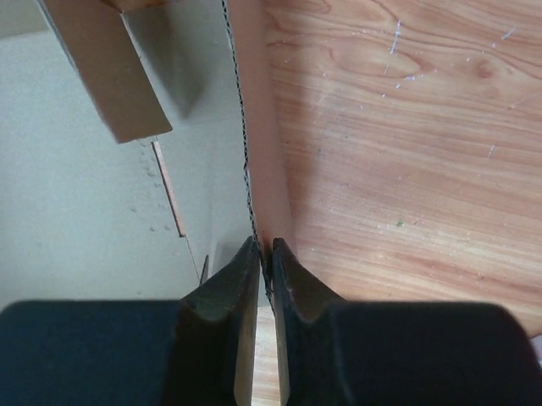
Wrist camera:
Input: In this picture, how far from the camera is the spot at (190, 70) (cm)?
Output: About 16.0 centimeters.
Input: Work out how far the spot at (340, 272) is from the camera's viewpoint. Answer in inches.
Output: Maybe 8.2 inches.
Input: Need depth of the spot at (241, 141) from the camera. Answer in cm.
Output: 17.5 centimeters, roughly.
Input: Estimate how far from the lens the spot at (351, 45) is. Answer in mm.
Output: Maybe 154 millimeters.
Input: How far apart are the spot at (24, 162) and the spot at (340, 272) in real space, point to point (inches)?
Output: 7.7 inches
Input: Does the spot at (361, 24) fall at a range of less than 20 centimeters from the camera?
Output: yes
